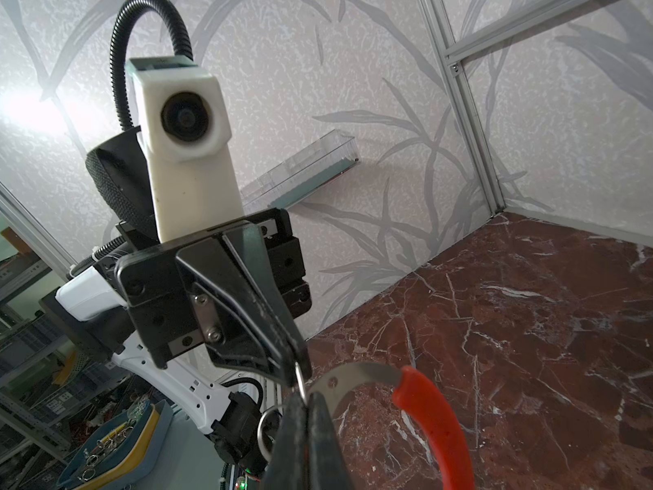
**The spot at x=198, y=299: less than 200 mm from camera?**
yes

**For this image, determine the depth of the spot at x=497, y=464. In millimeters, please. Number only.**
365

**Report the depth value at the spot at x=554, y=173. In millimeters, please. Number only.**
631

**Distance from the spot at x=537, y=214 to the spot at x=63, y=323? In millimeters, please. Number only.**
952

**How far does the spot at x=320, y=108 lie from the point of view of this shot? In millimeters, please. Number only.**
665

